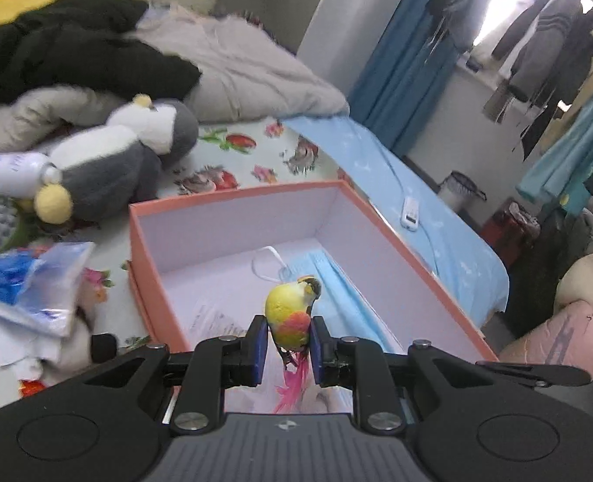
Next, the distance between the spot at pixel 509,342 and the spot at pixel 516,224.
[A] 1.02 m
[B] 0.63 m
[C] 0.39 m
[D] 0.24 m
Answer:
B
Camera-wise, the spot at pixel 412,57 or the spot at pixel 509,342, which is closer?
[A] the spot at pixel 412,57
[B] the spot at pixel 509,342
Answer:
B
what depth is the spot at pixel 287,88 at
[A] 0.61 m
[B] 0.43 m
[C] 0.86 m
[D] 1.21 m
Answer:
C
